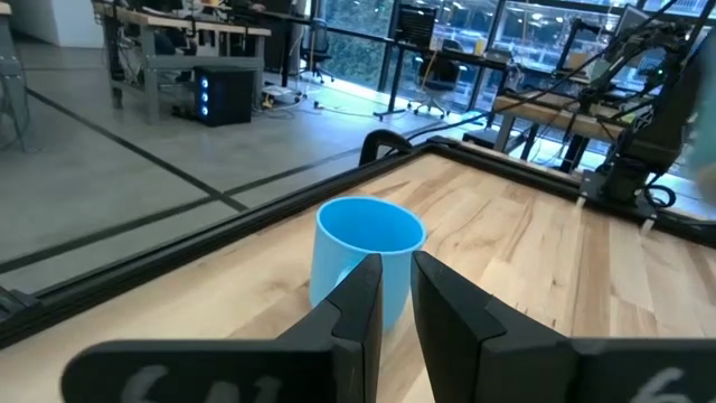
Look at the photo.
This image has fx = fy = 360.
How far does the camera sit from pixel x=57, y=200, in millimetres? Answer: approximately 1854 mm
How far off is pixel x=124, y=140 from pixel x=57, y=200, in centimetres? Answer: approximately 97.1 cm
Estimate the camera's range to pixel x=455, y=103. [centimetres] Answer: approximately 454.3 cm
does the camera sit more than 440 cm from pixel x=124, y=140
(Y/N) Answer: N
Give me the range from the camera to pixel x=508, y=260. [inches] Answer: approximately 17.6 in
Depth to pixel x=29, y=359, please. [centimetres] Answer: approximately 23.2 cm
